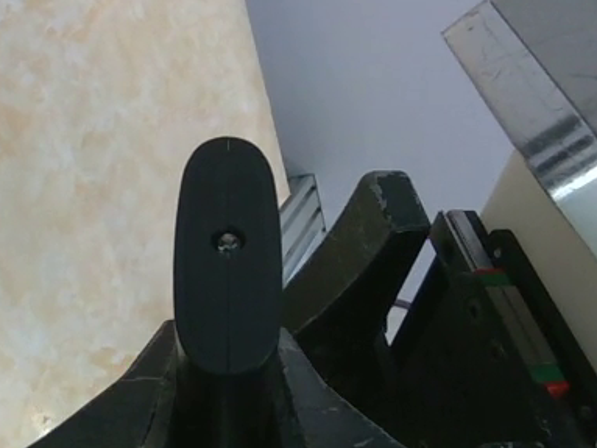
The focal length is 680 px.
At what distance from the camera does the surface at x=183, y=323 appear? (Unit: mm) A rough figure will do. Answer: 89
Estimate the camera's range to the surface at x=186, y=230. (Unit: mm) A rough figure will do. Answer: 94
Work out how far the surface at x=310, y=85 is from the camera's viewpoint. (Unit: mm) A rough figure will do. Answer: 792
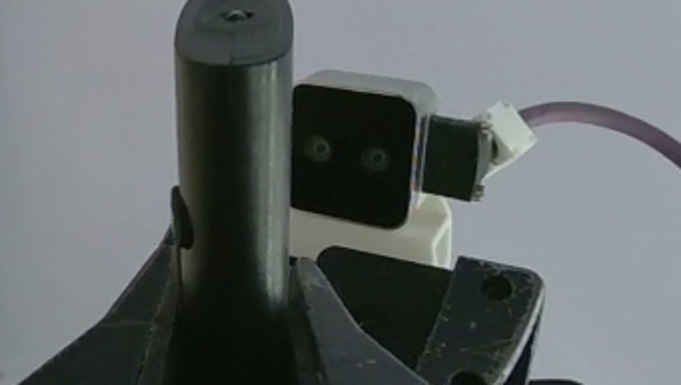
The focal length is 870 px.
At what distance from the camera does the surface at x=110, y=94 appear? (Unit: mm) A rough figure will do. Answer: 768
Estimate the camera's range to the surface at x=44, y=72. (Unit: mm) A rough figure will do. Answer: 762
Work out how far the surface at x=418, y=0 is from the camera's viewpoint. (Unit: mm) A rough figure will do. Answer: 778
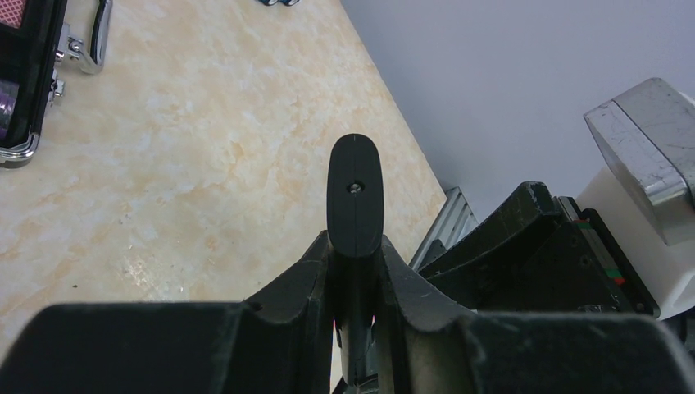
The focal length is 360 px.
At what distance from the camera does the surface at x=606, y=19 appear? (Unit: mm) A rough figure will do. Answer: 576
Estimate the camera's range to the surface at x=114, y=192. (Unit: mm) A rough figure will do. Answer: 287
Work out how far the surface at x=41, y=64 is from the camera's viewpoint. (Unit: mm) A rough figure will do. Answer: 242
